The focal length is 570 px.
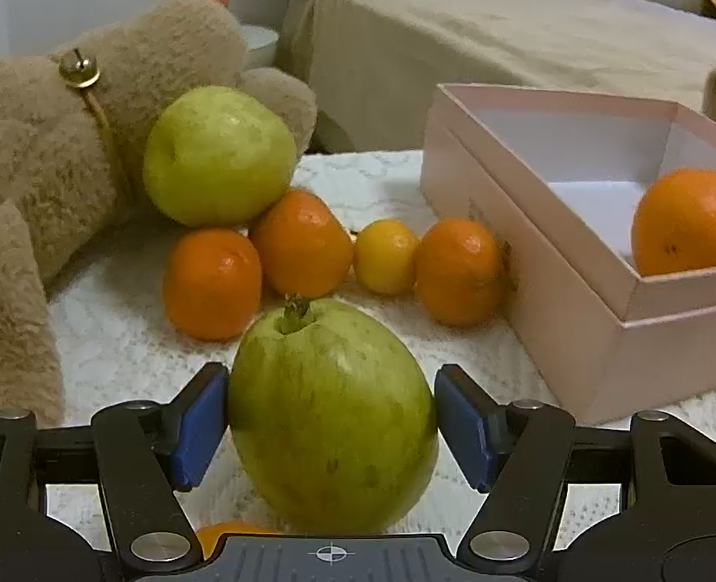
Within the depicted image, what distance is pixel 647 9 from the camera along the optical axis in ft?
4.22

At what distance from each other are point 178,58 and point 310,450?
0.18 meters

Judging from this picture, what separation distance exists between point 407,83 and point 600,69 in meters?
0.38

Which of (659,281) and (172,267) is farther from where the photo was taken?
(172,267)

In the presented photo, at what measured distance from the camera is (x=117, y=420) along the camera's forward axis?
0.303 feet

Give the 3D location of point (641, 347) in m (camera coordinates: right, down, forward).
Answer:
(0.096, 0.021, 0.179)

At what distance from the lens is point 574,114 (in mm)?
338

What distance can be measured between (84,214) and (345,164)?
7.23 inches

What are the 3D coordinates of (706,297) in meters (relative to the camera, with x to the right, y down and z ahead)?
(0.123, 0.005, 0.176)

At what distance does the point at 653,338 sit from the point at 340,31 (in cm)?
107.8

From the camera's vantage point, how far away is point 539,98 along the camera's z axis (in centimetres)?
32.7

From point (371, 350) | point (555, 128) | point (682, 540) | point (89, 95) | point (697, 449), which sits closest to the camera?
point (682, 540)

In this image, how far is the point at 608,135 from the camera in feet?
1.16

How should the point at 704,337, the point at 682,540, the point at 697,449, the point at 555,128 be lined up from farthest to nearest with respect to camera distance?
the point at 555,128
the point at 704,337
the point at 697,449
the point at 682,540

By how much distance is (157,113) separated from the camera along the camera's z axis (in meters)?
0.23

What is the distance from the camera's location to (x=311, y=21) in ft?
4.07

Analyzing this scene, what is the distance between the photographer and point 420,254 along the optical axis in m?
0.24

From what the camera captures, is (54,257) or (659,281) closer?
(659,281)

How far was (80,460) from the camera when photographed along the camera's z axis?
8.7 centimetres

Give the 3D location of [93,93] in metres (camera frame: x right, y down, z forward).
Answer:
(-0.111, -0.081, 0.212)

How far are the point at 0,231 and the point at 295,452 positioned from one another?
134mm

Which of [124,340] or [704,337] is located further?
[124,340]

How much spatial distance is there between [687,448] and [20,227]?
0.20 m
